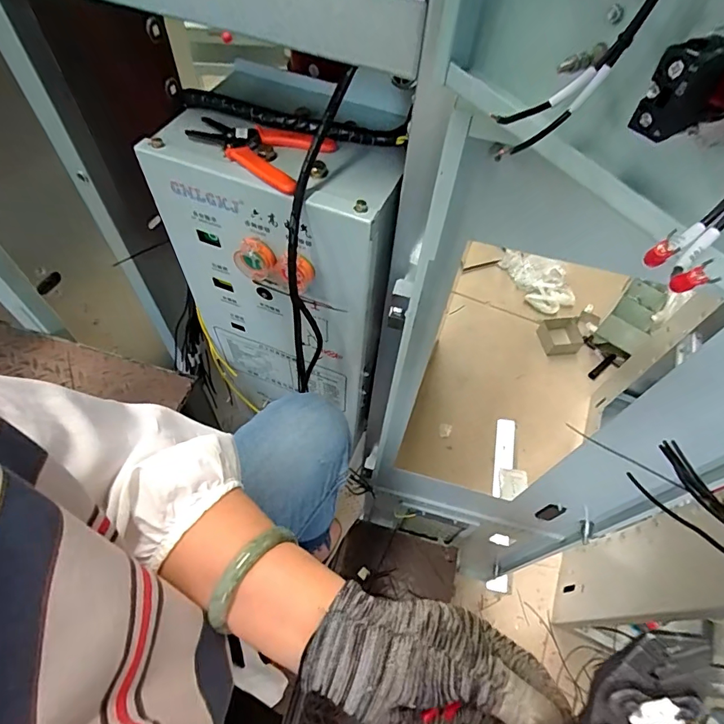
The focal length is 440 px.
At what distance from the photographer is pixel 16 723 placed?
0.177 meters

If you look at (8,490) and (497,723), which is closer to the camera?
(8,490)

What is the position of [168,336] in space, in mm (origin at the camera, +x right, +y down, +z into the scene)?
(-378, -49, 862)

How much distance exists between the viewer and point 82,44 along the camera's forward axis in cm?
62.7

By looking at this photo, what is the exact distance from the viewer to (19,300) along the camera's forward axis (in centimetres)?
65.7

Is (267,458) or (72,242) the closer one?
(267,458)

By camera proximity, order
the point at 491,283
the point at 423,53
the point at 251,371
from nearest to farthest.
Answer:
the point at 423,53
the point at 251,371
the point at 491,283

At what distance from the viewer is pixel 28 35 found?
0.430m

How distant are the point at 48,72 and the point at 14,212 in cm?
76.6

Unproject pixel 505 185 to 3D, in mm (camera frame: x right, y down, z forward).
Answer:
(121, -149, 372)

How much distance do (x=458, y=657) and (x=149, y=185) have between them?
19.88 inches

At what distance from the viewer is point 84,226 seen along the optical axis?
3.473 ft

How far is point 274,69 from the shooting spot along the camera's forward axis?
50.2 centimetres

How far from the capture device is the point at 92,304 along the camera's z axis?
130.8 centimetres

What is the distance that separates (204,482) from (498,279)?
7.195ft

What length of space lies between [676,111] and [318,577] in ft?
0.954

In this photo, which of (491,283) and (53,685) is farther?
(491,283)

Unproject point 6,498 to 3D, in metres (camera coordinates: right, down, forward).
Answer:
(-0.156, 0.060, 0.193)

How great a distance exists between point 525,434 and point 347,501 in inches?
46.90

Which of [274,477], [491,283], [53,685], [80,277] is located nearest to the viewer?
[53,685]

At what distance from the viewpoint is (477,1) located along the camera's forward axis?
0.841 feet

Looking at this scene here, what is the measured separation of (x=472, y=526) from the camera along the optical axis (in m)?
1.079

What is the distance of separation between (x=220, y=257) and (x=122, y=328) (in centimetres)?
103.8
